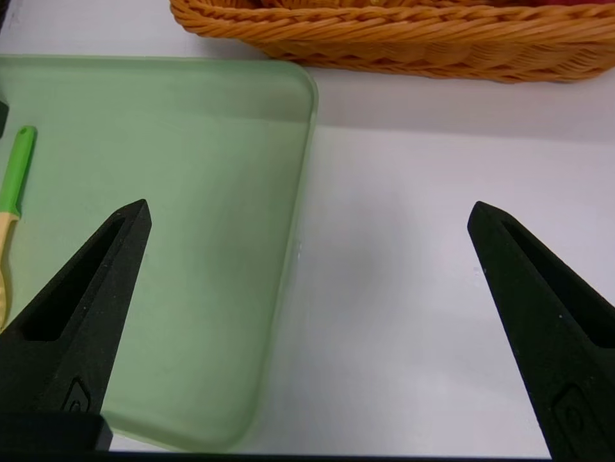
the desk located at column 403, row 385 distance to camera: 10 inches
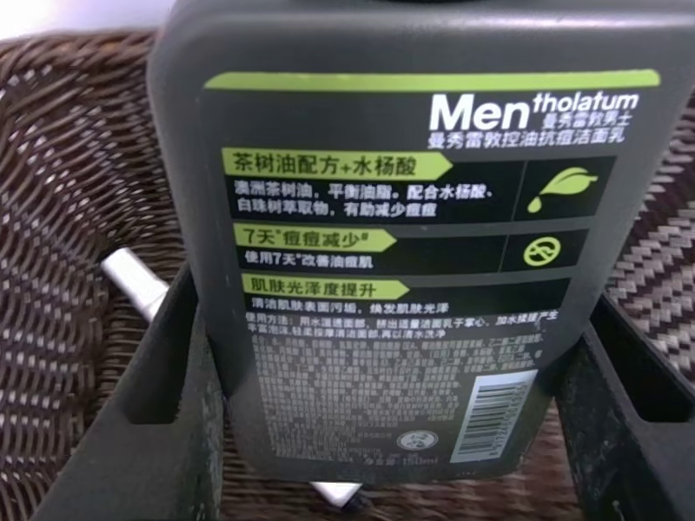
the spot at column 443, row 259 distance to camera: 3 inches
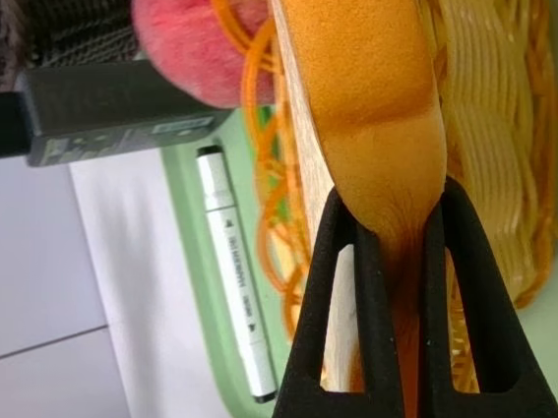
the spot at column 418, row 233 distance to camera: 4 inches
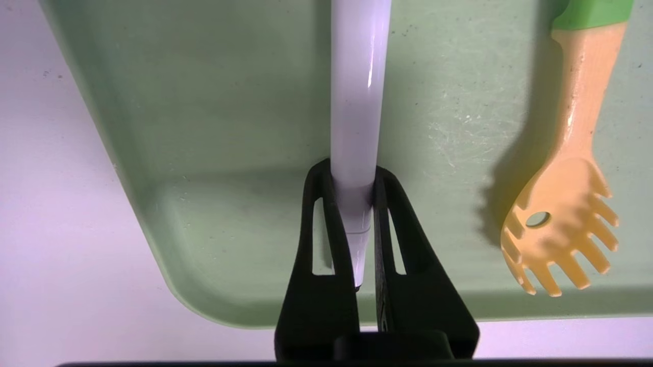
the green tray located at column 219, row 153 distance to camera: 5 inches
